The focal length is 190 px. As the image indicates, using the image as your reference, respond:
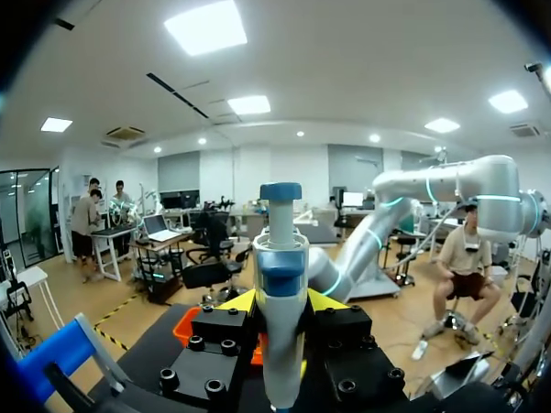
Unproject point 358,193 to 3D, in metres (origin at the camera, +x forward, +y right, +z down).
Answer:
(4.987, 2.273, -0.372)

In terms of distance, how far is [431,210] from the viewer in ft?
11.914

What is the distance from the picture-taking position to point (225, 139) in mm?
4477

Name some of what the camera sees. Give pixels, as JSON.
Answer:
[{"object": "pipette", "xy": [280, 265]}]

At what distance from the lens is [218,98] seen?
2.495 meters

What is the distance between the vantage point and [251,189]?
16.952 ft

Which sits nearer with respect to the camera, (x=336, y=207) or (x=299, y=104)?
(x=299, y=104)

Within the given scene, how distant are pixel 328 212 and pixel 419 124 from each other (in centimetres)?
316.2

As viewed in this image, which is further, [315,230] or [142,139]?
[142,139]

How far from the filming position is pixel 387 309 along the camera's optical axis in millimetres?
1604

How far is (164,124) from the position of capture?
306.0 cm

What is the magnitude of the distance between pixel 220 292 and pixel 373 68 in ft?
10.548

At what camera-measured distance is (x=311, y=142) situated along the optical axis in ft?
16.352

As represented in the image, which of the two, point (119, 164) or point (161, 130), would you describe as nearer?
point (161, 130)

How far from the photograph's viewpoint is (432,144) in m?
3.650

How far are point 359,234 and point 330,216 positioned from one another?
14.923 ft

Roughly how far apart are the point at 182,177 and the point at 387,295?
5.769 metres

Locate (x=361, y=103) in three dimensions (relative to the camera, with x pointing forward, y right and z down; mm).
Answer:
(2589, 1359, -1686)
